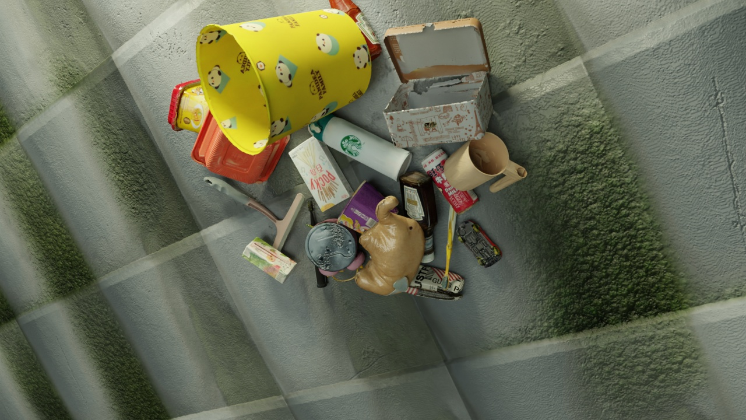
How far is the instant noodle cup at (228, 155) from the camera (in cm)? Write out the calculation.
Edges: (197, 137), (278, 161)
Real size parallel to the image plane ≈ 19.0 cm
Size in pixels = √((278 - 197)² + (161 - 137)²) = 84 px
Focal length ≈ 530 px
Distance = focal length × real size / size in pixels = 530 × 19.0 / 84 = 119.9 cm
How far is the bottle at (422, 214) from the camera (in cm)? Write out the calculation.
Edges: (414, 171), (427, 262)
Real size parallel to the image plane ≈ 19.1 cm
Size in pixels = √((427 - 414)² + (262 - 171)²) = 92 px
Distance = focal length × real size / size in pixels = 530 × 19.1 / 92 = 110.0 cm
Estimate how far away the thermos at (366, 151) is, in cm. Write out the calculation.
Edges: (314, 122), (407, 169)
Real size parallel to the image plane ≈ 21.8 cm
Size in pixels = √((407 - 314)² + (169 - 122)²) = 104 px
Distance = focal length × real size / size in pixels = 530 × 21.8 / 104 = 111.1 cm
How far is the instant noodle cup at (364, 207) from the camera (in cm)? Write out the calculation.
Edges: (375, 188), (349, 228)
Real size parallel to the image plane ≈ 10.1 cm
Size in pixels = √((375 - 349)² + (228 - 188)²) = 48 px
Distance = focal length × real size / size in pixels = 530 × 10.1 / 48 = 111.5 cm
